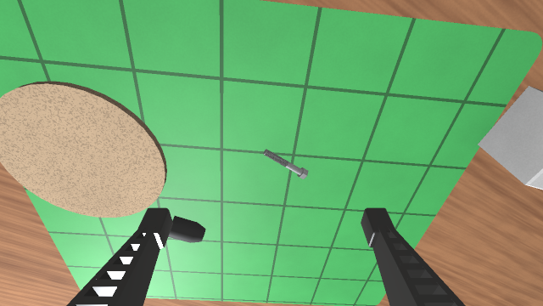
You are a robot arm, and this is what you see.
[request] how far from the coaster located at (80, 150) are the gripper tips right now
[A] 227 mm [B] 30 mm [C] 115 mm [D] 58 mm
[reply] [C] 115 mm
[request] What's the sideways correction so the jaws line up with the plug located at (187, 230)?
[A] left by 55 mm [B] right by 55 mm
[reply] [A] left by 55 mm
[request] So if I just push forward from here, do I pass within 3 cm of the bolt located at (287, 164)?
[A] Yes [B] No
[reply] [A] Yes
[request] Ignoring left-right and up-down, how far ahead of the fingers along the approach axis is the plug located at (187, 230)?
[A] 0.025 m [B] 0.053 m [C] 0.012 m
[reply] [A] 0.025 m
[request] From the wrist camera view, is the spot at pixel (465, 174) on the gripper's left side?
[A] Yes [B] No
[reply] [B] No
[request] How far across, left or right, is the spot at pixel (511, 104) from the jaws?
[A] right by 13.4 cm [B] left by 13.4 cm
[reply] [A] right by 13.4 cm
